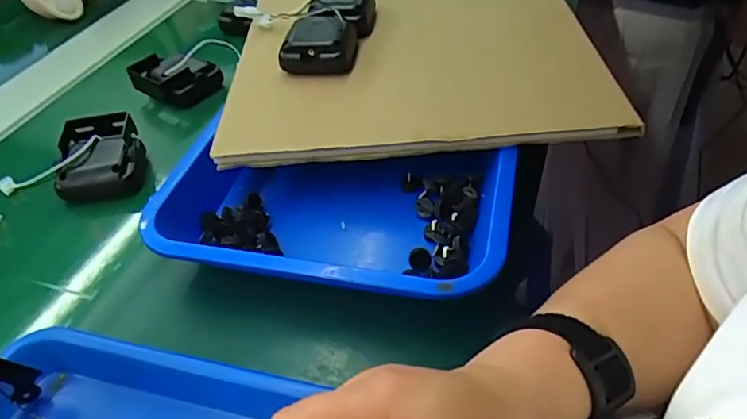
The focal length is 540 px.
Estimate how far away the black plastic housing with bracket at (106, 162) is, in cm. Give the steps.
Edges: (57, 172), (147, 172)
Actual span ~ 8.5 cm
Span in pixels = 147 - 57 = 90 px
Distance from the camera = focal length * actual span / span in pixels = 540 * 8.5 / 90 = 51.0 cm
